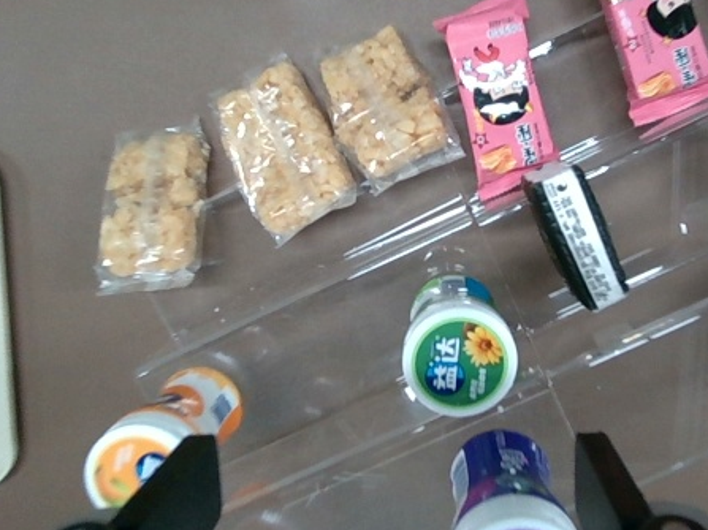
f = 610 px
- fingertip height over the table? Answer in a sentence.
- I'd estimate 30 cm.
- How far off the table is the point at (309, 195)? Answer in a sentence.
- Its height is 5 cm.
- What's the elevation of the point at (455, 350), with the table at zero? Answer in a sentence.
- It's 17 cm up.
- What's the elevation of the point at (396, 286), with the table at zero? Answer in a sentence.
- It's 0 cm up.
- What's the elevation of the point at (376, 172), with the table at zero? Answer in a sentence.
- It's 6 cm up.
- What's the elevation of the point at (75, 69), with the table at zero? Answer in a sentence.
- It's 0 cm up.
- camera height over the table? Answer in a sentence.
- It's 45 cm up.
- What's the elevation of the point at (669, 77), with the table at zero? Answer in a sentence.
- It's 6 cm up.
